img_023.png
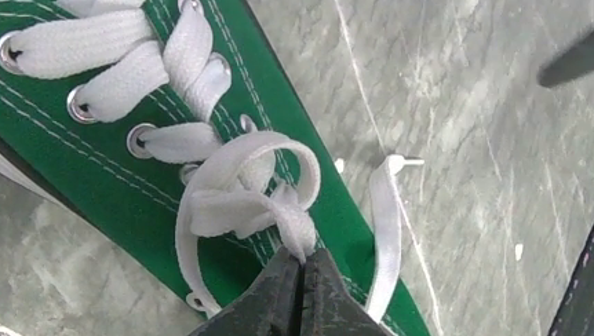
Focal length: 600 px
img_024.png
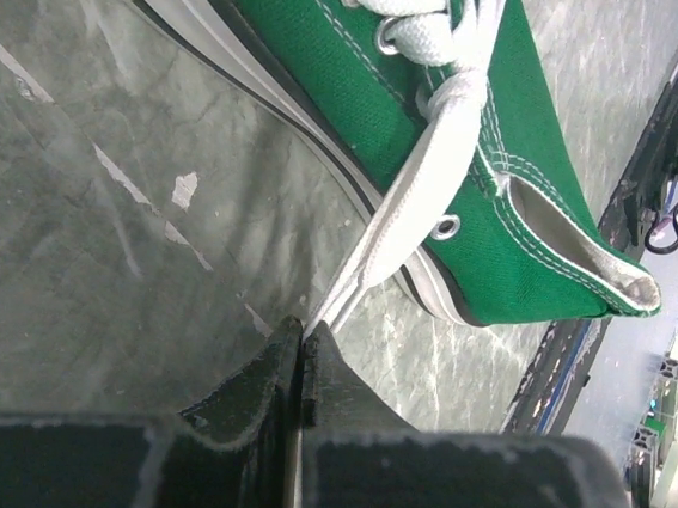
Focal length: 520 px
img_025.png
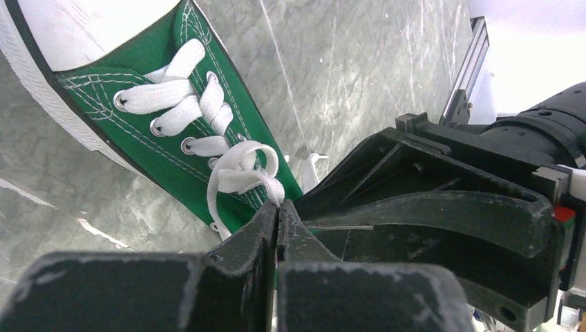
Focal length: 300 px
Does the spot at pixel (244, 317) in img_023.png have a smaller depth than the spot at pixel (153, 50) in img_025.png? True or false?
True
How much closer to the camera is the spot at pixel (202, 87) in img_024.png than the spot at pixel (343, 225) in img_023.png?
8.9 cm
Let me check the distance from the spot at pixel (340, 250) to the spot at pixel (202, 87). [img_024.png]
6.9 cm
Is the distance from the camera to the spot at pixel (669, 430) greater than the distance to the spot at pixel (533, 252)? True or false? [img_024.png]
True
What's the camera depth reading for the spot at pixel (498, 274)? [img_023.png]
33.7 cm
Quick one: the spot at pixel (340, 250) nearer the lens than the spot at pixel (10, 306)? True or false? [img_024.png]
False
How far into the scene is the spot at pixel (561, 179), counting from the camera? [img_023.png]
37.7 cm
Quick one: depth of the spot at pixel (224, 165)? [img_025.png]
14.3 cm
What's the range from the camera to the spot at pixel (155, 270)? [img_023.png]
17.3 cm
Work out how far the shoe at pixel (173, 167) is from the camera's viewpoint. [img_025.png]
14.8 cm
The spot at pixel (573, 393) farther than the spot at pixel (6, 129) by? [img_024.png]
31.3 cm
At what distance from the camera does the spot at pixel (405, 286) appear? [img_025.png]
3.2 cm
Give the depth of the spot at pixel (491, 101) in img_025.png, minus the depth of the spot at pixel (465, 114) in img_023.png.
37.9 cm
